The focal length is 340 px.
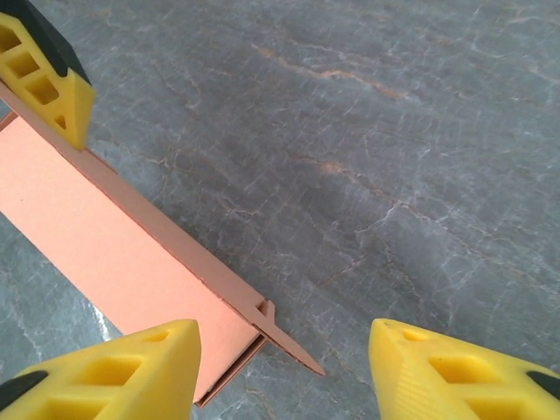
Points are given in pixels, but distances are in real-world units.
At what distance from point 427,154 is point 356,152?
0.058 metres

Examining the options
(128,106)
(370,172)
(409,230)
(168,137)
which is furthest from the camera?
(128,106)

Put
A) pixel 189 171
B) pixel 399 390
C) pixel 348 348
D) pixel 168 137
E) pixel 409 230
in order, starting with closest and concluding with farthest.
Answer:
pixel 399 390 → pixel 348 348 → pixel 409 230 → pixel 189 171 → pixel 168 137

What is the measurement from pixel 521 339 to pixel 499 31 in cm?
29.9

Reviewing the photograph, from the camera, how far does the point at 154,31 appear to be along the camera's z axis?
41.0 cm

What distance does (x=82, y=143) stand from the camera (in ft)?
0.568

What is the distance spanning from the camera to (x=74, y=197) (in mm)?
145

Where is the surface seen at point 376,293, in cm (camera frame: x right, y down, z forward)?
(6.5, 6.0, 23.8)

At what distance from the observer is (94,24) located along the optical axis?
0.433 m

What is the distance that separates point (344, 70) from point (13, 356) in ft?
1.209

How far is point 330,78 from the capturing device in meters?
0.339

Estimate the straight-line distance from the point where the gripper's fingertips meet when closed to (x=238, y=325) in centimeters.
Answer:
4.9

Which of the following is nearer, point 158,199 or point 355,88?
point 158,199

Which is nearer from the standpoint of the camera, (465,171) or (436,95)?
(465,171)

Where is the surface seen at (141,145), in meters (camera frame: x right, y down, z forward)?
(-0.137, -0.059, 0.327)

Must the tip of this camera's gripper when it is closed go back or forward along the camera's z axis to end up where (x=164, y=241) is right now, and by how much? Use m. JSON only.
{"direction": "forward", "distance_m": 0.050}

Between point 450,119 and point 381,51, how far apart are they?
0.107 metres

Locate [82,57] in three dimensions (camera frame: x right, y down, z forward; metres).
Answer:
(-0.239, -0.179, 0.403)

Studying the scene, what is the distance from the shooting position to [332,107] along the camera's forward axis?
32.1 centimetres

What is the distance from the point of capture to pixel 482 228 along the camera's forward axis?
0.250 meters

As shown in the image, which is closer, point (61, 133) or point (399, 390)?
point (399, 390)

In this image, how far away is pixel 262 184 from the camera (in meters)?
0.291

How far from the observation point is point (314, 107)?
0.323 m

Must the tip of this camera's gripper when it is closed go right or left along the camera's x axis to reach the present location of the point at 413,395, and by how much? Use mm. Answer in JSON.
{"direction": "right", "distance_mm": 25}

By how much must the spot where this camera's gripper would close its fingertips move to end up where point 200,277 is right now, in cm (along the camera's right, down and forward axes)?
(-3.2, -0.8, 3.9)

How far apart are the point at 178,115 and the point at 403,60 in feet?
0.759

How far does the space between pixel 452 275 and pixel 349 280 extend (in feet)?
0.234
